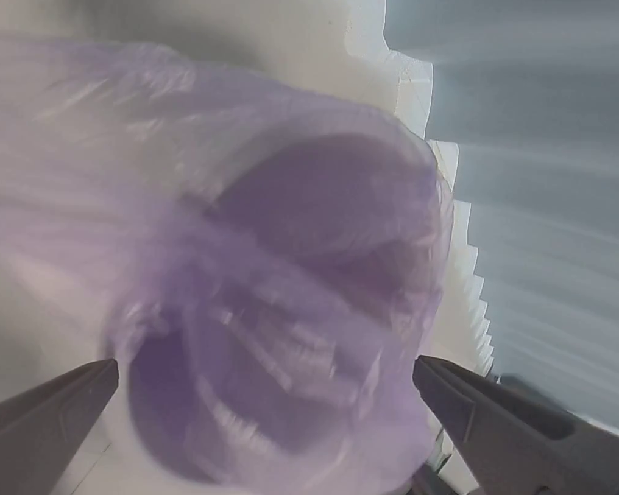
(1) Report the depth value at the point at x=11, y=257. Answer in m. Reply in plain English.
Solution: The point at x=11, y=257 is at a depth of 0.221 m.
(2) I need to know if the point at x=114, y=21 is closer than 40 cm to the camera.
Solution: Yes.
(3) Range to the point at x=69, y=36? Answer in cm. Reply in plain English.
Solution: The range from the camera to the point at x=69, y=36 is 19.7 cm.
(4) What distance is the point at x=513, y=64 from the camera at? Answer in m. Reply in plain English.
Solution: From the lens, the point at x=513, y=64 is about 0.405 m away.
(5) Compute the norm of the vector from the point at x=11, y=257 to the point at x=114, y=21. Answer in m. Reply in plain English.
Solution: The estimated distance from the point at x=114, y=21 to the point at x=11, y=257 is 0.253 m.
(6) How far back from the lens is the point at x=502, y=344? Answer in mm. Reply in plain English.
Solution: The z-distance from the camera to the point at x=502, y=344 is 1346 mm.
